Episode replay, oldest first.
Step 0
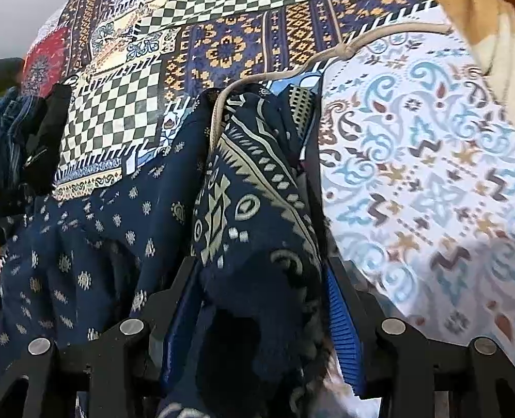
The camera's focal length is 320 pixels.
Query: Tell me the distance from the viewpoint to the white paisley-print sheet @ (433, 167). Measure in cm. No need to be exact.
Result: approx. 12 centimetres
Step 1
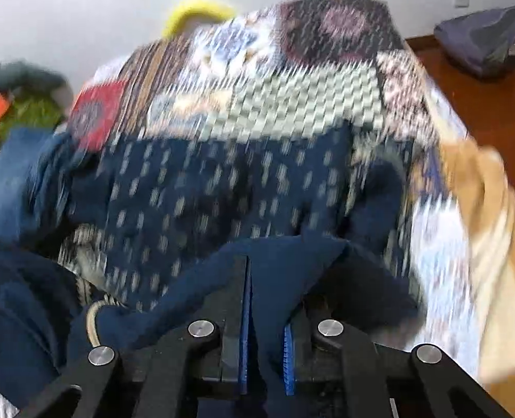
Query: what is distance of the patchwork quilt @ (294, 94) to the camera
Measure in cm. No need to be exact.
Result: approx. 49 centimetres
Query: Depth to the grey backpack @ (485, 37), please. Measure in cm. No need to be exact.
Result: approx. 89 centimetres
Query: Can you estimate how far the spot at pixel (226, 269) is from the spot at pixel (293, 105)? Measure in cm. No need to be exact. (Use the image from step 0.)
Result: approx. 12 centimetres
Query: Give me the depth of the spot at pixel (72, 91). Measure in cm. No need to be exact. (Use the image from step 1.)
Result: approx. 153 centimetres
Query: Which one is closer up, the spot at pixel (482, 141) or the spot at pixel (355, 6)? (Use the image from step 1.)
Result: the spot at pixel (355, 6)
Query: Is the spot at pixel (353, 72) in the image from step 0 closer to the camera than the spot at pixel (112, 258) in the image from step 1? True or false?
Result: true
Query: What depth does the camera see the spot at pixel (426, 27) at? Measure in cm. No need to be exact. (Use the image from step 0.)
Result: approx. 15 centimetres
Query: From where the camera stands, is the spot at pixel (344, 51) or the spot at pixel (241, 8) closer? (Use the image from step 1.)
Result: the spot at pixel (344, 51)
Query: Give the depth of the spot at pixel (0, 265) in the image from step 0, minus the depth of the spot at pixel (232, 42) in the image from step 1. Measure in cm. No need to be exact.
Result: -18 centimetres
